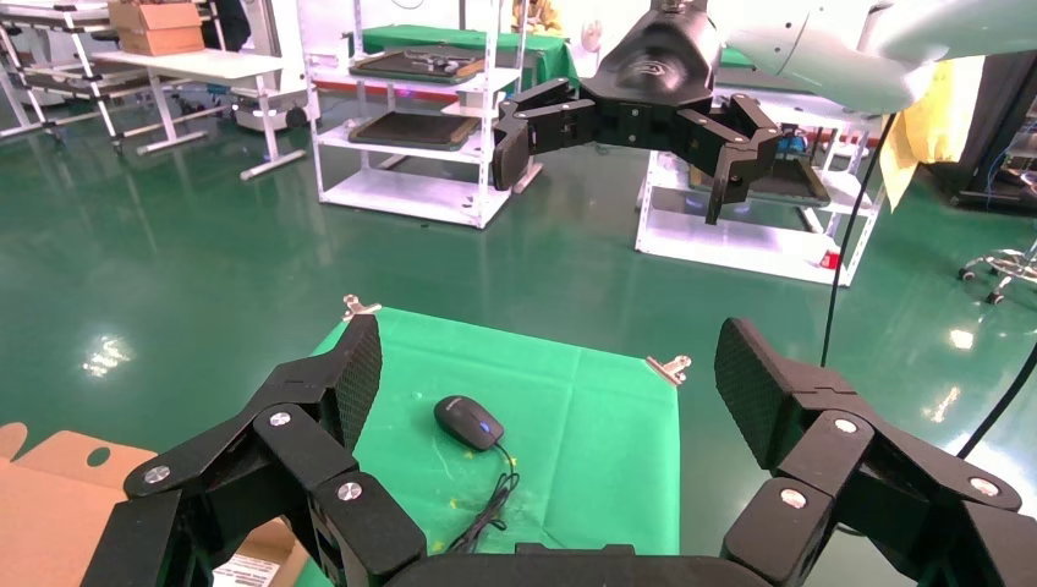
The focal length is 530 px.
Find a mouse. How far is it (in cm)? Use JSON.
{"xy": [466, 421], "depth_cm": 66.9}
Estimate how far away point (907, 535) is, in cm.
9.8
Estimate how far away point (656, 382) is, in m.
0.80
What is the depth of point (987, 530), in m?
0.08
